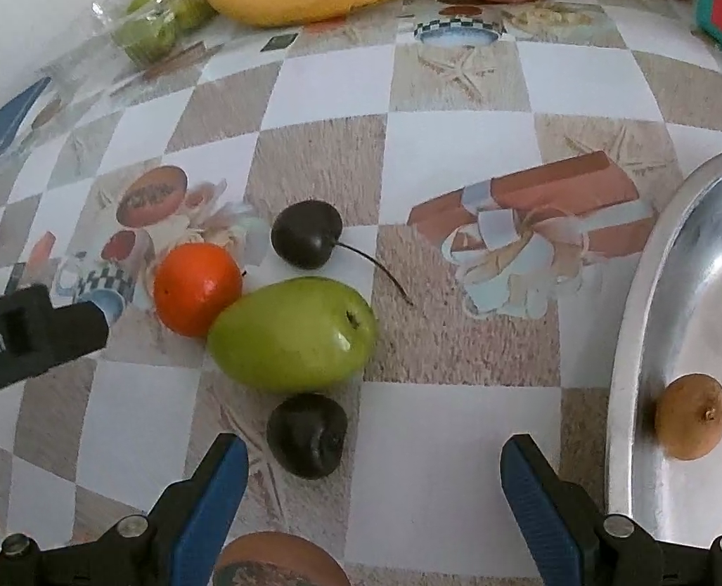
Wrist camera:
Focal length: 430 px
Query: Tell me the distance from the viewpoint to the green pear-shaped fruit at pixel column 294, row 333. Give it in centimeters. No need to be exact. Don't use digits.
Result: Twelve centimetres.
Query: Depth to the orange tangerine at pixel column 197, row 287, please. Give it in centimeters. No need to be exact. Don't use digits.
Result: Fifteen centimetres.
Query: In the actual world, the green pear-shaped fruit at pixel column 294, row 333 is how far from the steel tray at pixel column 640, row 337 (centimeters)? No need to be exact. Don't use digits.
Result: Ten centimetres.
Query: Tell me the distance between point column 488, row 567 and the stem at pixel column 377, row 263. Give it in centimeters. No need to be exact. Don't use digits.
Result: Eleven centimetres.
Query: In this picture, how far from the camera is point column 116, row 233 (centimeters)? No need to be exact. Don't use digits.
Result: Twenty-one centimetres.
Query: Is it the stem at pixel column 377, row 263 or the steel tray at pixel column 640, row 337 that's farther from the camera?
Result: The stem.
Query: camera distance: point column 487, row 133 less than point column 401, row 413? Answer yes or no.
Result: No.
